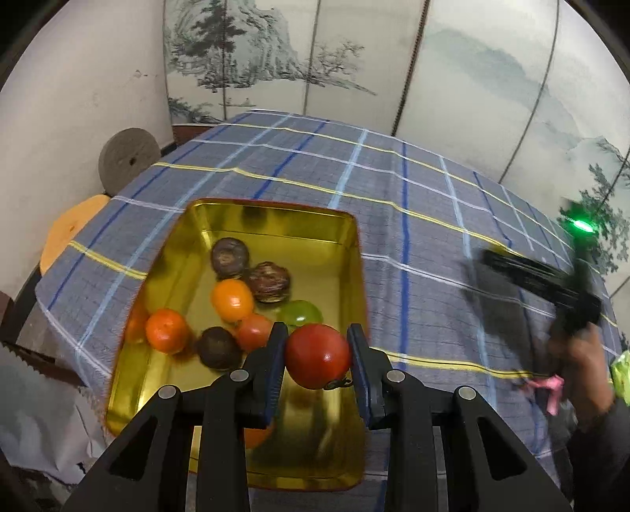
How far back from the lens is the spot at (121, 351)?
0.124 metres or so.
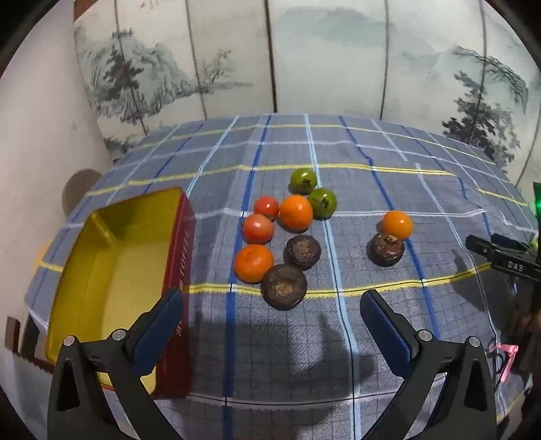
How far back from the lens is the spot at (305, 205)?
0.233 metres or so.
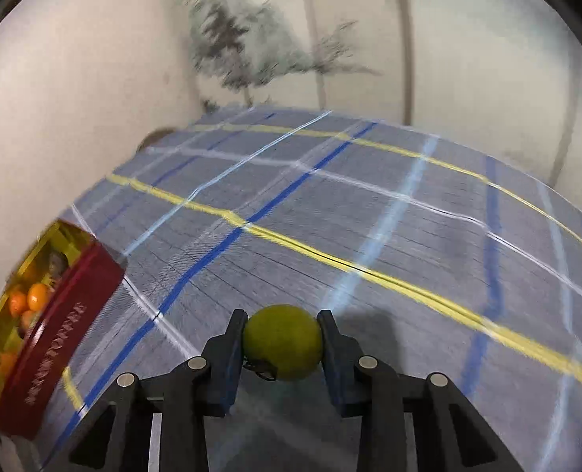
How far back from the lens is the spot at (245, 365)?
0.094 metres or so.
